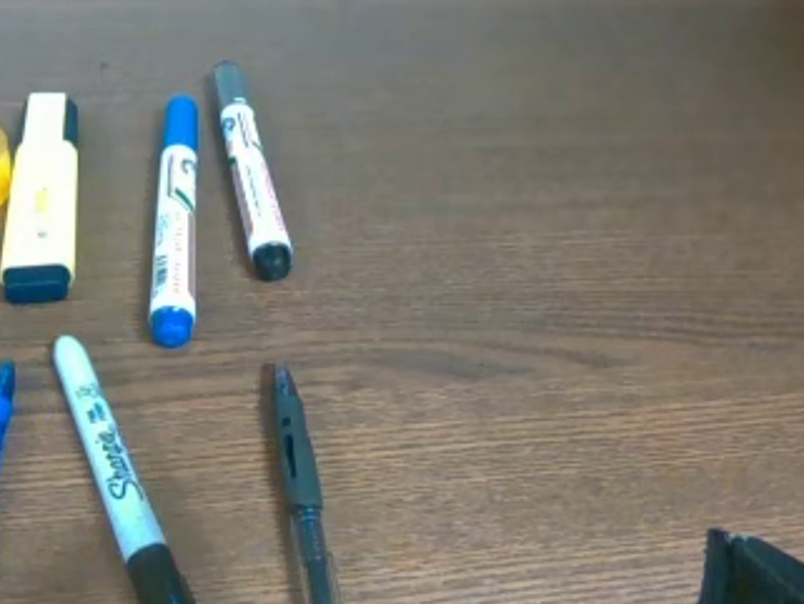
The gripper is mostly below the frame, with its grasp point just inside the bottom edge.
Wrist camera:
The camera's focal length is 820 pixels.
Q1. depth of the blue-capped marker @ 181,121
I need it in metres.
A1. It's roughly 0.36 metres from the lens.

Q2. depth of the yellow highlighter @ 41,206
I need it in metres.
A2. It's roughly 0.31 metres from the lens.

Q3. Left of the end effector or right of it, where's the blue-capped marker @ 181,121?
A3. My answer: left.

Q4. How far left or right should I steer the arm to line up with the yellow highlighter @ 41,206 (metres)?
A4. Should be 0.11 metres left.

